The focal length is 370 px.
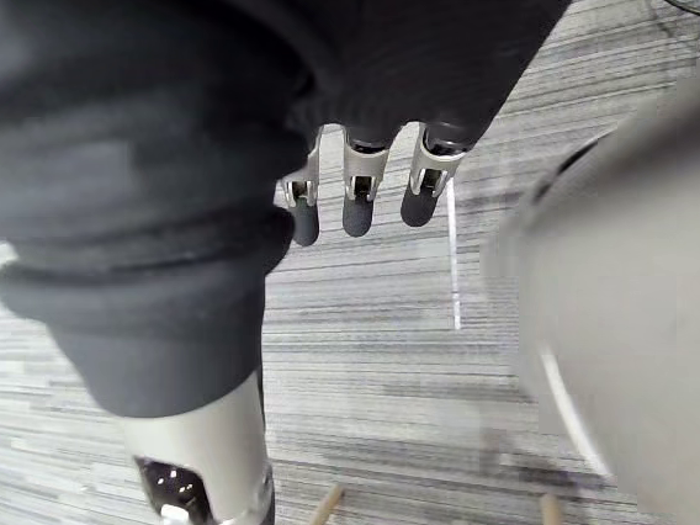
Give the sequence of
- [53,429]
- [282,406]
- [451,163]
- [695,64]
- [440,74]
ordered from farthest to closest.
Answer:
1. [53,429]
2. [282,406]
3. [695,64]
4. [451,163]
5. [440,74]

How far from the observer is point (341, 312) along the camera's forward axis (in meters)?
0.662

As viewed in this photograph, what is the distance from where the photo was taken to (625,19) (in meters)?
0.515

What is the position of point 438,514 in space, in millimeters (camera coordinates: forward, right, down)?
(608, 146, 419)

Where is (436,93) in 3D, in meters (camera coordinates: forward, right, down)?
(0.077, 0.018, -0.035)

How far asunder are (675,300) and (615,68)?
60.6 centimetres

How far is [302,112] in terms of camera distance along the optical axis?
2.46 inches

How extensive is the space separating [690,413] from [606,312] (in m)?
0.025

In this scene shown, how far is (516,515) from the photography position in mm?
565

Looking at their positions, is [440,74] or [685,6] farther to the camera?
[685,6]

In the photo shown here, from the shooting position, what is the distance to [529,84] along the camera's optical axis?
0.562 meters

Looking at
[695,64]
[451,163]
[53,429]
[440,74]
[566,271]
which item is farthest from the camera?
[53,429]

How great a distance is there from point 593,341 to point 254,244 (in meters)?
0.088

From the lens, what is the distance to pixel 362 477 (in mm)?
654

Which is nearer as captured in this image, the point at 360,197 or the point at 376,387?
the point at 360,197

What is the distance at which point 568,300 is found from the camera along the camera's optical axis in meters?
0.100

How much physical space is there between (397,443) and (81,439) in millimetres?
789

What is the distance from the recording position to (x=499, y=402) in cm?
57.5

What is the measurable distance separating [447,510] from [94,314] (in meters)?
0.713

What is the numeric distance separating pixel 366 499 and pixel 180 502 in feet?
2.312

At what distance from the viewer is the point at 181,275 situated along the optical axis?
49 millimetres

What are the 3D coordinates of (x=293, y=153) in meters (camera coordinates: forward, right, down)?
(0.059, -0.009, -0.017)

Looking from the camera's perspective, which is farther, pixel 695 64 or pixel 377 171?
pixel 695 64
